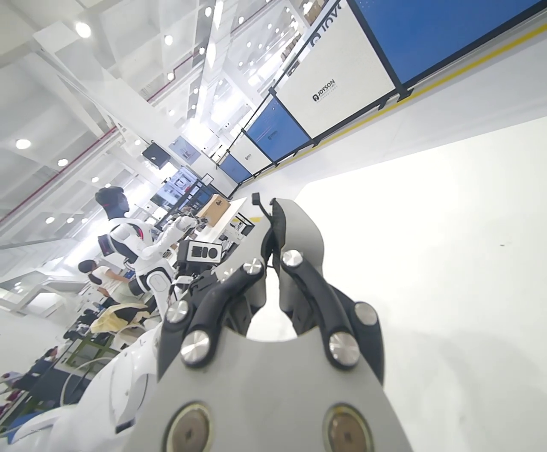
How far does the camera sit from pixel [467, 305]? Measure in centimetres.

Roughly 21.0 centimetres

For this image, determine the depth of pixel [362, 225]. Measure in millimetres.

Roughly 401 millimetres

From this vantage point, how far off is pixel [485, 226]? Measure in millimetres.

Roughly 244 millimetres

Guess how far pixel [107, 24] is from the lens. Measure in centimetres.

Roughly 322.0 centimetres

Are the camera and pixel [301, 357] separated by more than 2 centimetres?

Yes

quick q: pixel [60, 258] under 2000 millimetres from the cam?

No

